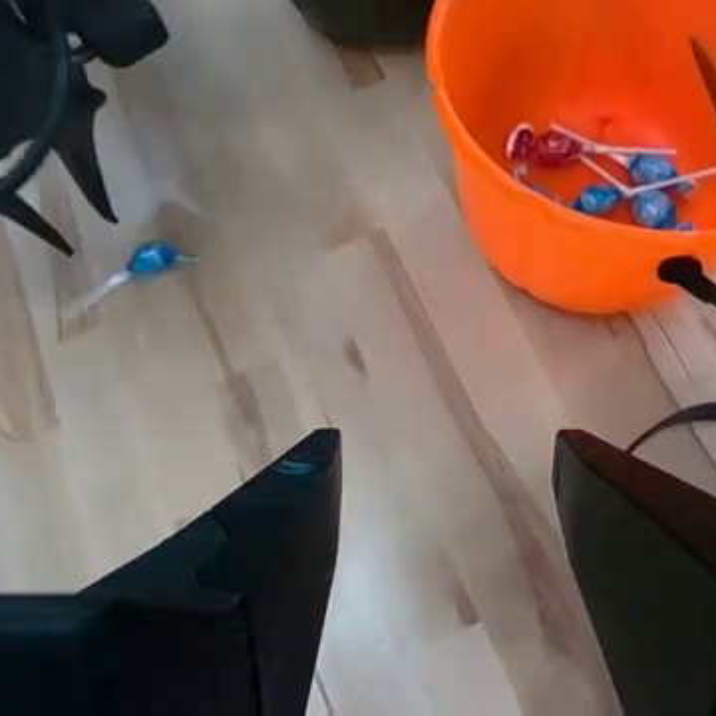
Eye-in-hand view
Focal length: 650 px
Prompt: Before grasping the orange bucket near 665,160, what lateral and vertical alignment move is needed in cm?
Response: 14.0 cm to the right and 2.9 cm up.

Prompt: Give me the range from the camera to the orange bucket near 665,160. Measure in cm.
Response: About 37.0 cm.

